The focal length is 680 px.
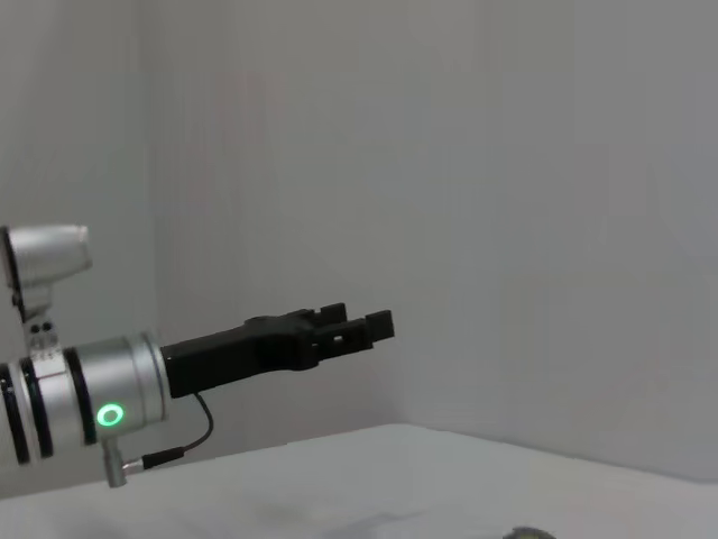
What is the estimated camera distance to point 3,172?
1458 mm

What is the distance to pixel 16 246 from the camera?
370 mm

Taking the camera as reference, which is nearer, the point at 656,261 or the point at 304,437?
the point at 656,261

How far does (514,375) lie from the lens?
75.8cm

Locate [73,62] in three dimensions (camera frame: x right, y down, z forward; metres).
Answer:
(-0.653, -0.465, 1.528)

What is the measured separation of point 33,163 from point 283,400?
2.675 feet

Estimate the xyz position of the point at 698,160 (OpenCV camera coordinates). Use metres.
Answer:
(0.289, -0.097, 0.597)

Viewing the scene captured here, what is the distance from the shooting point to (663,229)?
62.3 cm

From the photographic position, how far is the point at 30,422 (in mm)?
367

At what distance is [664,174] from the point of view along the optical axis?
620 millimetres

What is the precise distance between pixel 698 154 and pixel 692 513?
0.299 m

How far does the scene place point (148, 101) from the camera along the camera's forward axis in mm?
1536

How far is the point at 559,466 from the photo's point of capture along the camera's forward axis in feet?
2.203

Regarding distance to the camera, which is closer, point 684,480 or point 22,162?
point 684,480

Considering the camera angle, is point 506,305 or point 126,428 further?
point 506,305

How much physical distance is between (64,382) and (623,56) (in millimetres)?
555

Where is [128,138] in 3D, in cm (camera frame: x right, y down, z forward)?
(-54.7, -30.4, 157.1)

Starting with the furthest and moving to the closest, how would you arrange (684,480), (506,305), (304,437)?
(304,437), (506,305), (684,480)

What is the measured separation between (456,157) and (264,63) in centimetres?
48.4

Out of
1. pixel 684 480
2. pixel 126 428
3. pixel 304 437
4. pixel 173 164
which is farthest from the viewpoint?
pixel 173 164

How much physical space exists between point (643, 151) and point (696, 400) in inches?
9.05

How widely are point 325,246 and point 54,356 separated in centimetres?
65.8

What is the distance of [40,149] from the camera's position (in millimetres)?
1493
